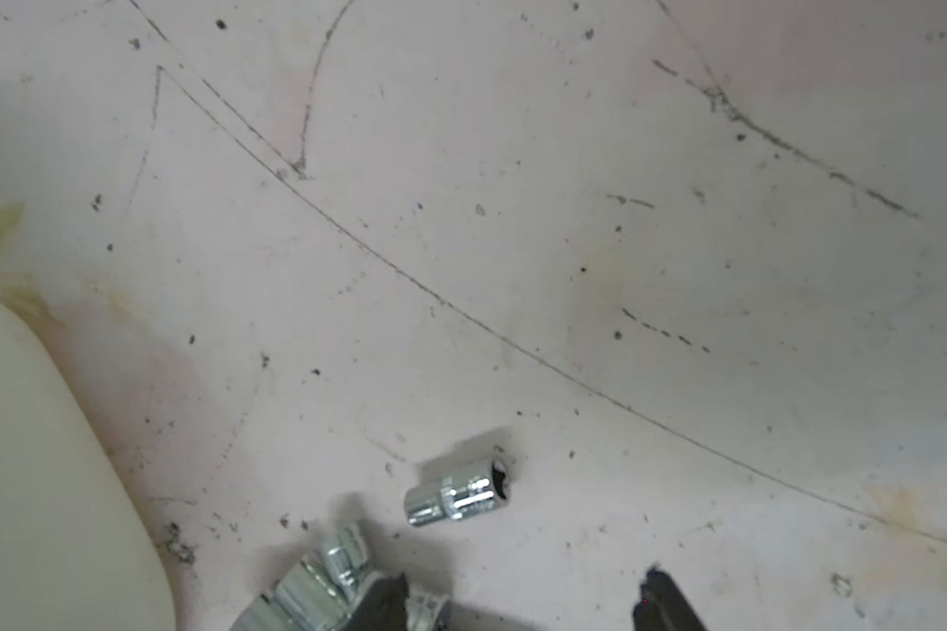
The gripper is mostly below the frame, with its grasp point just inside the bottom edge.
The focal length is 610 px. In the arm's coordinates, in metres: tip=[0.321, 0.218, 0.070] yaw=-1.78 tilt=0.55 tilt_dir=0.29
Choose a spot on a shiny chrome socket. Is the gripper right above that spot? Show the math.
Shiny chrome socket: at (470, 490)
Going straight down, the gripper lands at: (581, 488)
Offset right in the image ~ -0.027 m
Offset up in the image ~ -0.002 m
Image right, in the arm's axes = (cos(yaw), sin(yaw)) = (cos(-1.78), sin(-1.78)) = (-0.208, -0.978)
Image up, in the arm's axes = (-sin(yaw), cos(yaw)) = (0.978, -0.208)
Move = offset right * image right + offset up * image up = -0.027 * (-0.208, -0.978) + (-0.002) * (0.978, -0.208) = (0.004, 0.027) m
Target = tip + move = (0.321, 0.218) + (0.004, 0.027) = (0.325, 0.245) m
Length of the move = sqrt(0.004**2 + 0.027**2) = 0.027 m
Lined up (within 0.02 m)? 0.027 >= 0.02, so no
